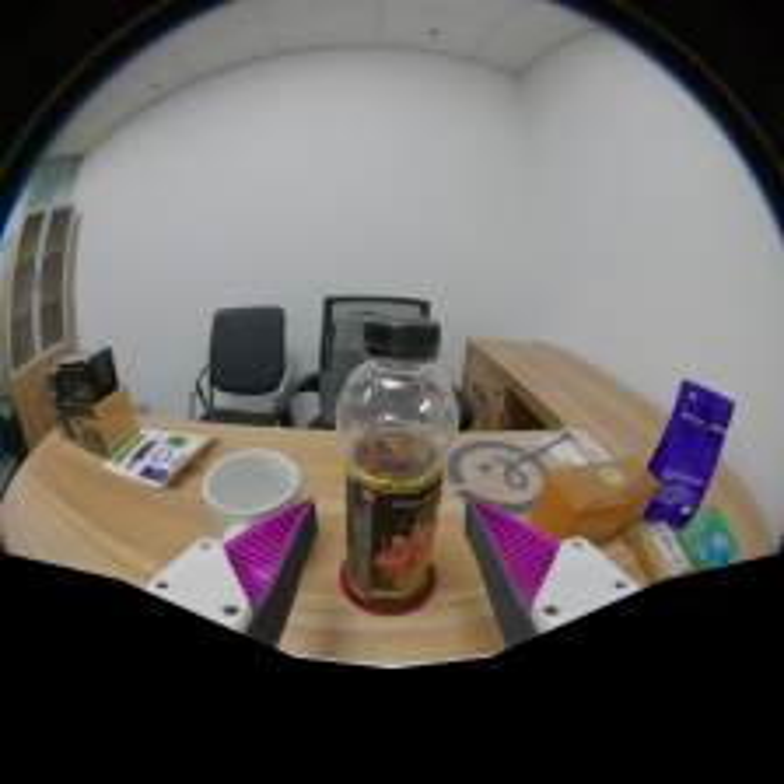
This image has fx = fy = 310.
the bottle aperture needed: 5.1 cm.
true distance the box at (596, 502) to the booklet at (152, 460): 58.0 cm.
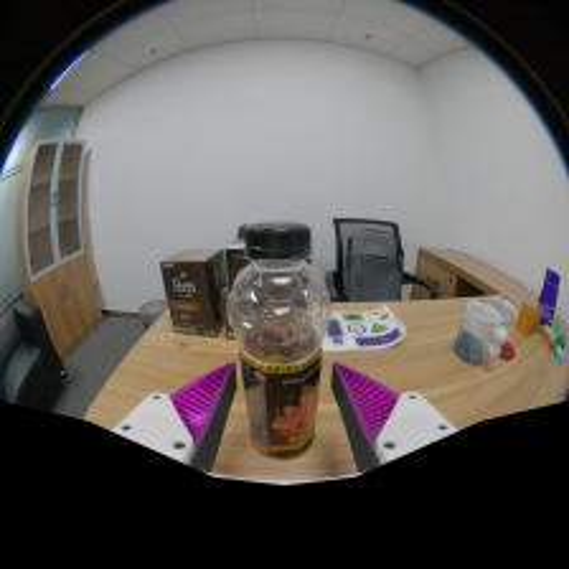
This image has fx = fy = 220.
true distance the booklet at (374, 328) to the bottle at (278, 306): 35.9 cm.
